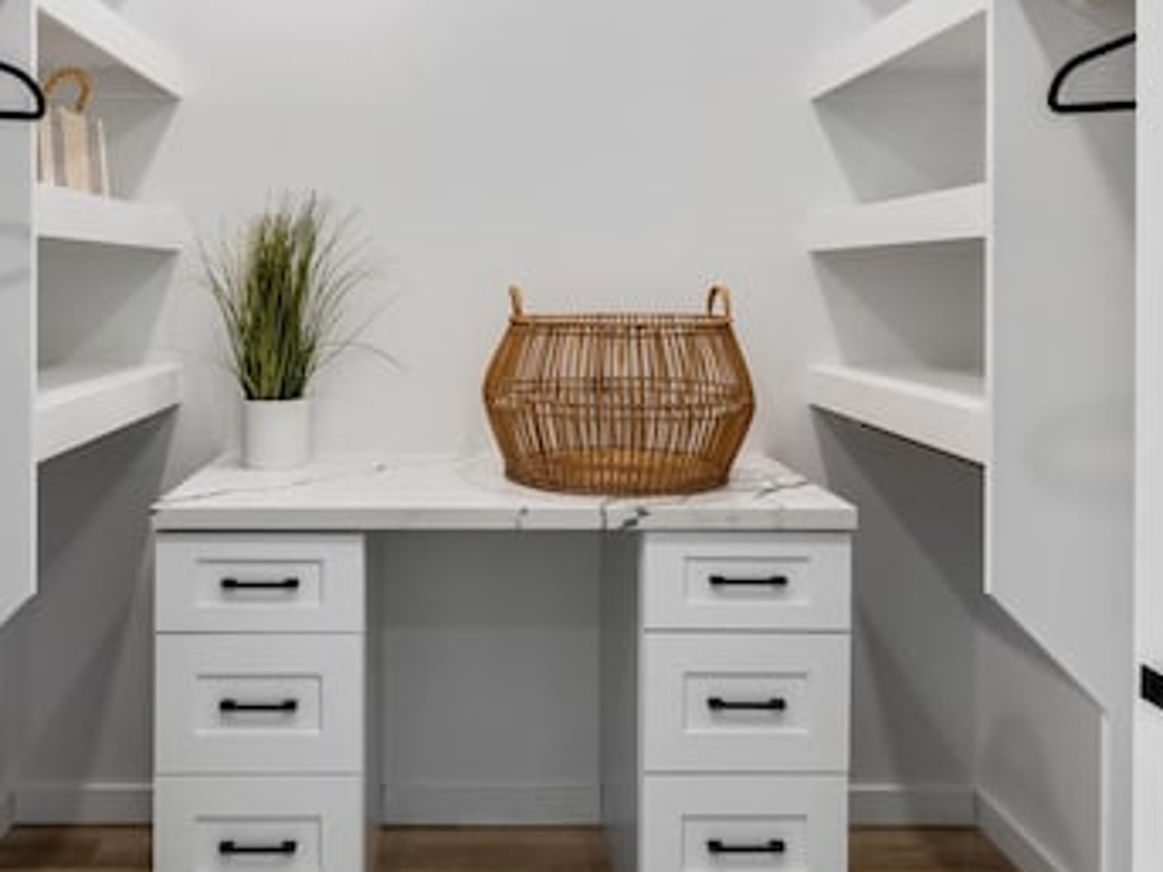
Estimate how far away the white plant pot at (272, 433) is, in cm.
235.7
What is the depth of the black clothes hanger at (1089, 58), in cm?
147.7
